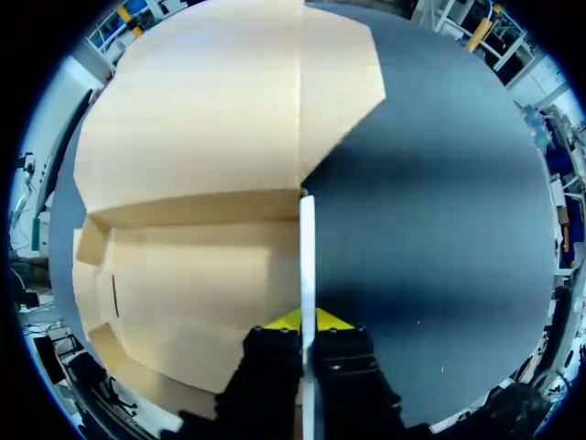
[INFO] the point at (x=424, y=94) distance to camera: 12.8 cm
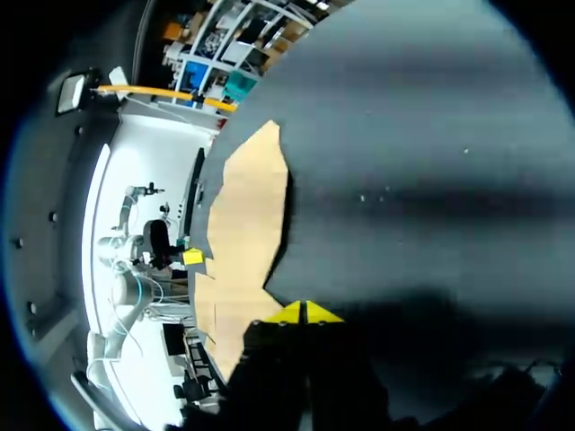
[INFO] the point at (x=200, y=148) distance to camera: 126.0 cm
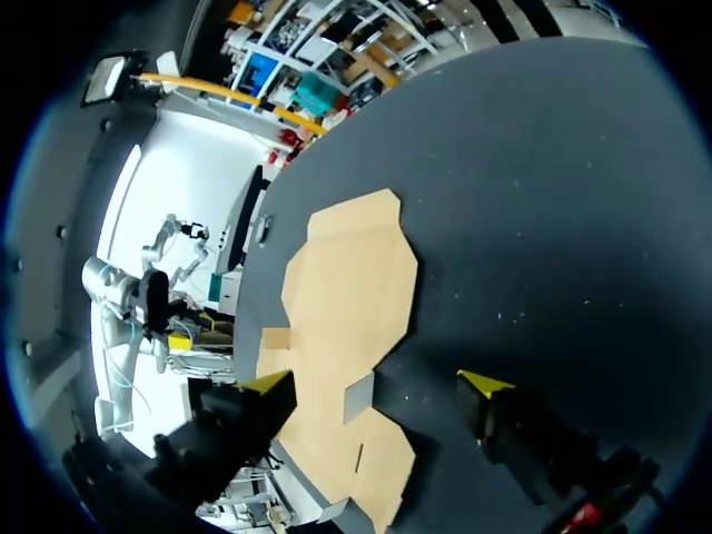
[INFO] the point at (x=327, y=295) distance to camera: 28.7 cm
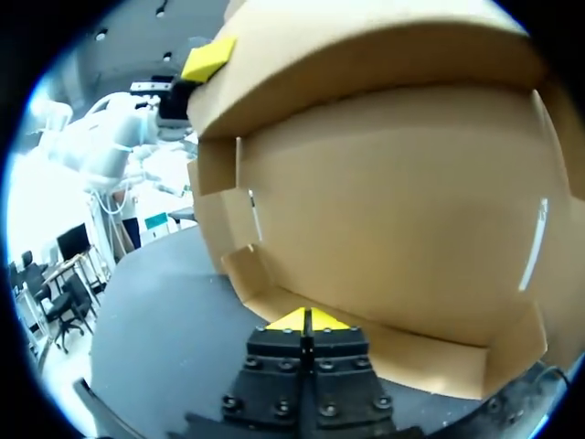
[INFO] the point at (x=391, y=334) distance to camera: 10.0 cm
